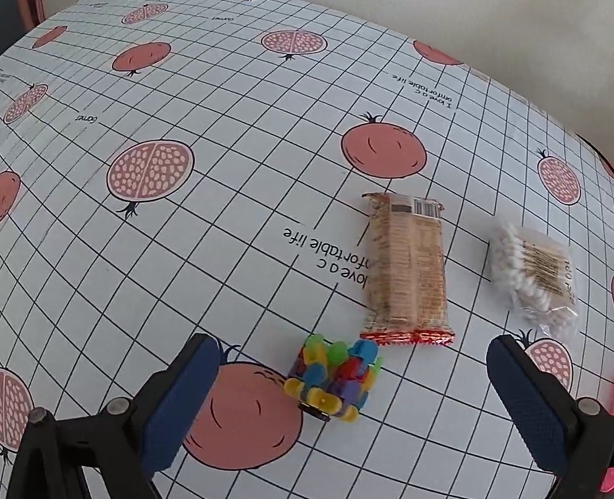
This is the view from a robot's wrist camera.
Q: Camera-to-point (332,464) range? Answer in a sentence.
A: It's roughly 5.9 in from the lens.
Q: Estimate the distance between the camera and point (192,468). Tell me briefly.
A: Estimated at 5.6 in.
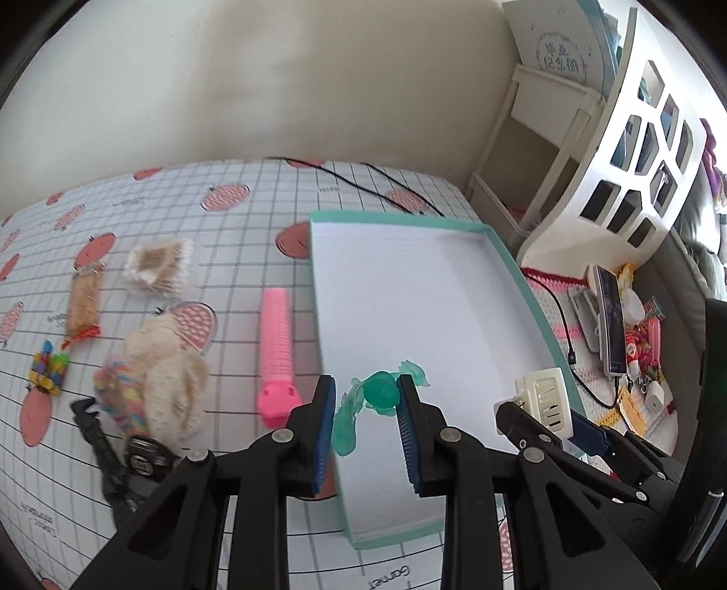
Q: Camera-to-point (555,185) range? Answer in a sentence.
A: It's roughly 13.4 in from the lens.
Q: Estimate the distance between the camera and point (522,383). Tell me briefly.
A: Estimated at 6.3 in.
